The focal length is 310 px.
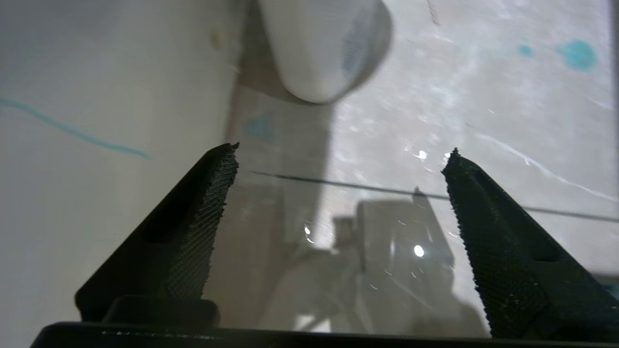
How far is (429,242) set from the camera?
0.239m

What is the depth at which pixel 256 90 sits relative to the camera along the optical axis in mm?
278

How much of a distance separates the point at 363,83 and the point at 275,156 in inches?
3.92

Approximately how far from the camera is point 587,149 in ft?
0.811

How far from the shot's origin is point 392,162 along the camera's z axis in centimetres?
25.6

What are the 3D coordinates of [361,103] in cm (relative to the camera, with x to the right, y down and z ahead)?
(4.3, -6.2, 26.8)

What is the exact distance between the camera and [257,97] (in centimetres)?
27.6

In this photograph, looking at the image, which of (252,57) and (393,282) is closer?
(393,282)

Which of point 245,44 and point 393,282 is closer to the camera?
point 393,282

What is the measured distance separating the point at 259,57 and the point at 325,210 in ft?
0.499

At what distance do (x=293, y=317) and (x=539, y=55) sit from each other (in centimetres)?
29.6

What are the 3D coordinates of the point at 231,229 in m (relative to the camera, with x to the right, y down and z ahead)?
(-0.064, 0.043, 0.251)

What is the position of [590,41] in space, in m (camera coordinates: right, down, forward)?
(0.238, -0.114, 0.264)

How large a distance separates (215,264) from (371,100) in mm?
186

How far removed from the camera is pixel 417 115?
0.860 ft

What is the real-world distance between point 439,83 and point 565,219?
0.144 meters

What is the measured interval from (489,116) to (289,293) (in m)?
0.215

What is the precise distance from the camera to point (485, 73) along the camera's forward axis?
0.868 feet

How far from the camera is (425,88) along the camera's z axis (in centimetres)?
26.6

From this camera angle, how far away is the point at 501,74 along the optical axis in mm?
263
